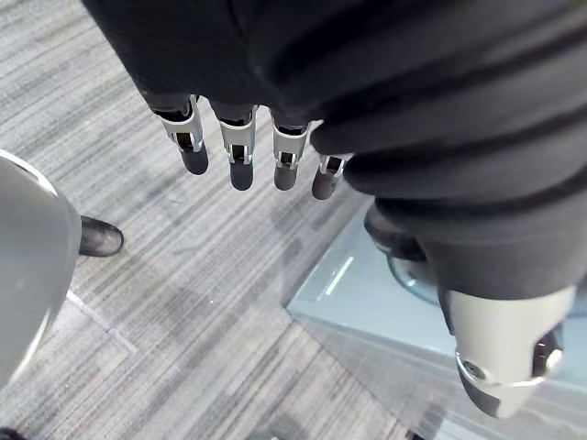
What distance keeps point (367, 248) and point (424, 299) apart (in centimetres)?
20.7

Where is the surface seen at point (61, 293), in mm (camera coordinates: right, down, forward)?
(-204, 55, 236)

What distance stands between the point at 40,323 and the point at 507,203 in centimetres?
31.5

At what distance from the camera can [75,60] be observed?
55.5 cm

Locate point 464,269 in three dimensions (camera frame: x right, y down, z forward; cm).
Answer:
(7.5, 1.9, 12.8)

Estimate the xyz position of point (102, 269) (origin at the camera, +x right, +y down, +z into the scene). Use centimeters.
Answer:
(-36.9, 7.5, 51.7)

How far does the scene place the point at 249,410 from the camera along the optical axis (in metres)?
0.579

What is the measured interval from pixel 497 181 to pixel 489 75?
0.032m

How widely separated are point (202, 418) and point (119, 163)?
52.9 centimetres

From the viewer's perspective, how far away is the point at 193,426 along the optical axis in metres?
0.535

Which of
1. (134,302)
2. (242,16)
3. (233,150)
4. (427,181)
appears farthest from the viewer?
(134,302)

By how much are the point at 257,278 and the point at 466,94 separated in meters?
0.587

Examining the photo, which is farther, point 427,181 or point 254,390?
point 254,390

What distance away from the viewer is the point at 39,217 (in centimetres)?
21.8

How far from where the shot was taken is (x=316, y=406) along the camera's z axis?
639mm

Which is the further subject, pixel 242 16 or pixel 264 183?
pixel 264 183

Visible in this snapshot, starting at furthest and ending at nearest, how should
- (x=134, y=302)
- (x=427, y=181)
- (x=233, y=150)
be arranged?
(x=134, y=302), (x=233, y=150), (x=427, y=181)

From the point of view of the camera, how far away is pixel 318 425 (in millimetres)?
635

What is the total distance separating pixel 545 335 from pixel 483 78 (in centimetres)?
15.9

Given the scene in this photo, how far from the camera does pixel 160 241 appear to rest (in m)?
0.561

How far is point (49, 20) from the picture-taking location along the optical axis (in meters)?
0.548

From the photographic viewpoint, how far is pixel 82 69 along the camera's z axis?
557mm

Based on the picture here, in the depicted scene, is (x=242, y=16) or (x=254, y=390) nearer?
(x=242, y=16)
